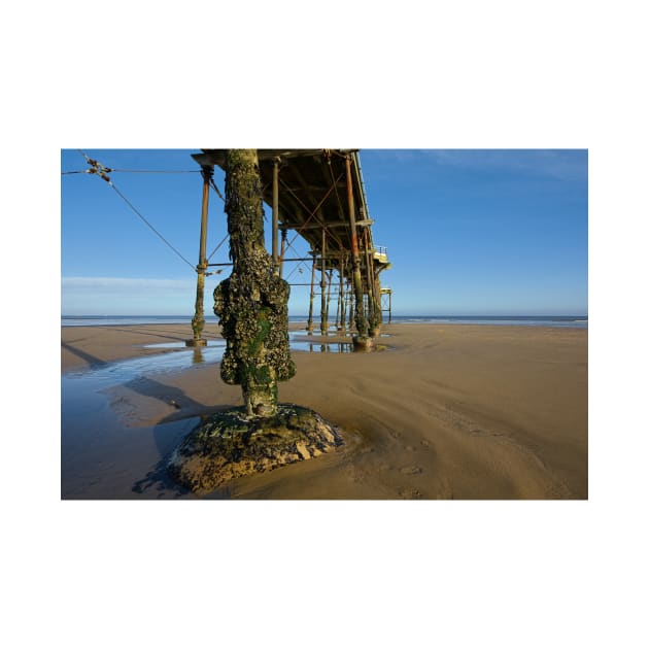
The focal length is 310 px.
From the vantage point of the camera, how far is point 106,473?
2547 mm

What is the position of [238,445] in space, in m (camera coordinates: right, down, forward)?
(-0.69, 0.97, 2.45)

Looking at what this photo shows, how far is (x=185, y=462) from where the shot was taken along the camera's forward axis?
2439 mm

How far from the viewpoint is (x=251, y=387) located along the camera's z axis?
2715mm

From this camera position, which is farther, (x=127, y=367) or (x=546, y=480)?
(x=127, y=367)

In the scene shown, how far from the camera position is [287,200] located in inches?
497

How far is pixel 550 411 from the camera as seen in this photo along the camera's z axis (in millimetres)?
3498

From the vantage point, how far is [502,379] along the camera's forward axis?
5.07 m

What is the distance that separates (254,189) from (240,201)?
178mm

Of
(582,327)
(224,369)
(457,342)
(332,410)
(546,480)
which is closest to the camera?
(546,480)

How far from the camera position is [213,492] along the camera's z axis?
86.4 inches

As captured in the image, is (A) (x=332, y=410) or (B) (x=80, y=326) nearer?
(A) (x=332, y=410)

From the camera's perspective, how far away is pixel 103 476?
2.50 meters

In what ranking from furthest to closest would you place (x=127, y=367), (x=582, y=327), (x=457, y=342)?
(x=582, y=327) → (x=457, y=342) → (x=127, y=367)

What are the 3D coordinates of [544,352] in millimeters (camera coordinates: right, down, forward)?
(5907, 761, 8227)

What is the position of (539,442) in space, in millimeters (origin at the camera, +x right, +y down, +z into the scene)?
(1923, 1056, 2742)

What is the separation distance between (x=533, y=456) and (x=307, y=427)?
73.8 inches

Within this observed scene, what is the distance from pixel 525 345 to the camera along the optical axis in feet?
33.8

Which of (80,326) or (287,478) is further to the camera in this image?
(80,326)

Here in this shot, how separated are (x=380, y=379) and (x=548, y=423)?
8.15 ft

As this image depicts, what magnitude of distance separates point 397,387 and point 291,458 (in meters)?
2.62

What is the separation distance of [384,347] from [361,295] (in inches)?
73.5

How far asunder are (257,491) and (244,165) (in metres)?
2.64
